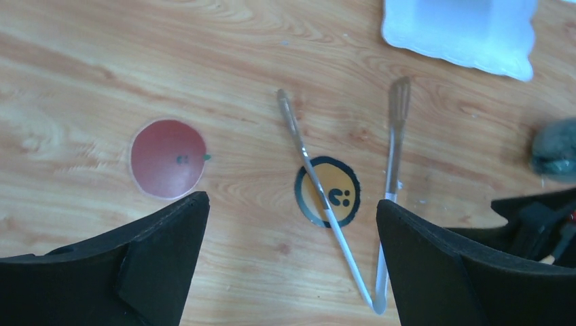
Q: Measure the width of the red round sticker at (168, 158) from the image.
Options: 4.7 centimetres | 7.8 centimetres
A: 7.8 centimetres
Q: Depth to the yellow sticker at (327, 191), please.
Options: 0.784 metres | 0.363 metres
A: 0.363 metres
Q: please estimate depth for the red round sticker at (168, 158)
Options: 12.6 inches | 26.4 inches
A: 12.6 inches
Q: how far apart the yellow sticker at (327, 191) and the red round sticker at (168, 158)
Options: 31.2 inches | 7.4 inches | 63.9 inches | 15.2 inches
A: 7.4 inches
